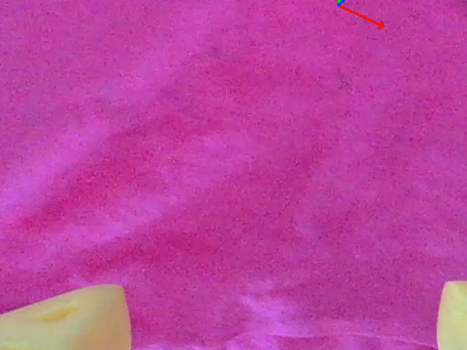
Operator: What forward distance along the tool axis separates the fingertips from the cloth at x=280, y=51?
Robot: 12.3 centimeters in the pointing direction.
